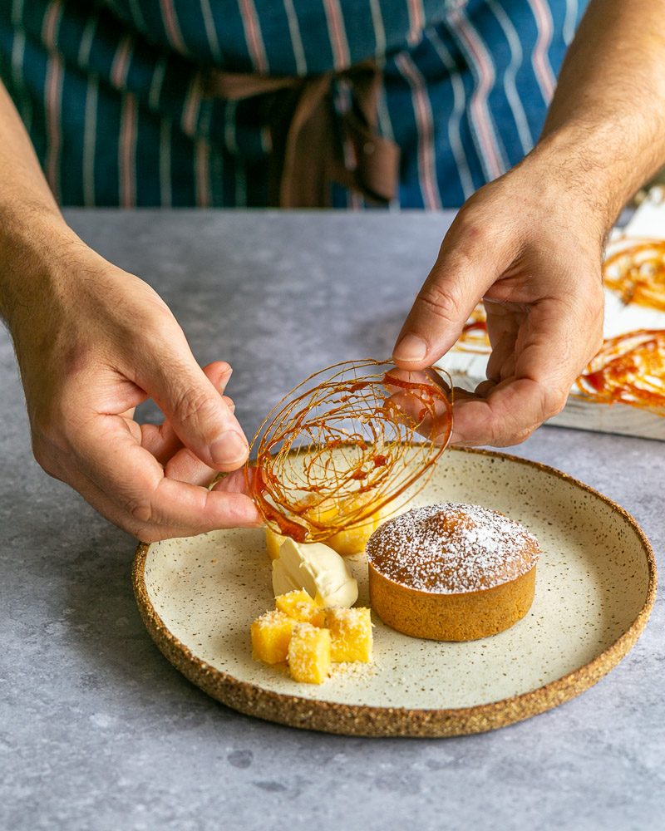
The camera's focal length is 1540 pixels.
Question: depth from camera for the speckled ceramic plate located at (404, 666)
Answer in millimetres.
Answer: 708 mm

Question: In terms of distance from the camera, does the surface at (361, 646) exceed the surface at (64, 560)?
Answer: no

Question: What distance is the surface at (599, 577) from the camera at, in millimetres?
Answer: 768 mm

Question: How far into the scene is the surface at (499, 268), counting from the camera, in millimetres?
Answer: 783 mm

